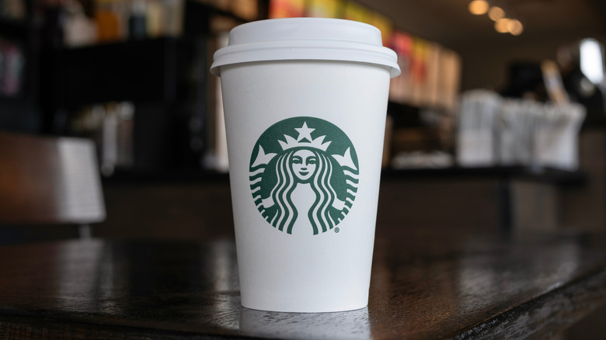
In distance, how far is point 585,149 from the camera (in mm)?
2910

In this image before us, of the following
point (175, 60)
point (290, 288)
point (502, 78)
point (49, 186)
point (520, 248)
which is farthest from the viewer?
point (502, 78)

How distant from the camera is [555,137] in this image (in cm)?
248

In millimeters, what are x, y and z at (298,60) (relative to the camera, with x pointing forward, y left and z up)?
(438, 3, 75)

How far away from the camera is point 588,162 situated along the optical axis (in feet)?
9.47

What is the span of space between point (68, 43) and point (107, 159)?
66cm

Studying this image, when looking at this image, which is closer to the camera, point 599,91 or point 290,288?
point 290,288

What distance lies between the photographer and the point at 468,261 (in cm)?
80

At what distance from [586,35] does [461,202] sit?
16.3 feet

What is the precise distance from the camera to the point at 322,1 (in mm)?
4430

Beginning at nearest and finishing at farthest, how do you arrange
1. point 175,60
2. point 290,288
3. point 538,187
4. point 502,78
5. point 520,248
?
point 290,288 < point 520,248 < point 538,187 < point 175,60 < point 502,78

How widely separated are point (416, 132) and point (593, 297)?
4811 mm

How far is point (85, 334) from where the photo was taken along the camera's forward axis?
38 centimetres

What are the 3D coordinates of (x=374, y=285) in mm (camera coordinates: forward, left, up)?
(566, -63, -103)

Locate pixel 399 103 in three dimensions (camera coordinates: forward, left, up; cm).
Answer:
(485, -74, 51)

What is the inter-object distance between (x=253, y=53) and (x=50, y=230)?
2575 mm

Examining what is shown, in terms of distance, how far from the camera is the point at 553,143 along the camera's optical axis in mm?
2486

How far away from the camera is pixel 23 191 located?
4.52 ft

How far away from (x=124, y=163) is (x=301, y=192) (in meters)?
2.97

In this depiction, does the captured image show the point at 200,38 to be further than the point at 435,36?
No

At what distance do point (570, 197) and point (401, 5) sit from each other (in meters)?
3.47

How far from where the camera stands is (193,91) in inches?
125
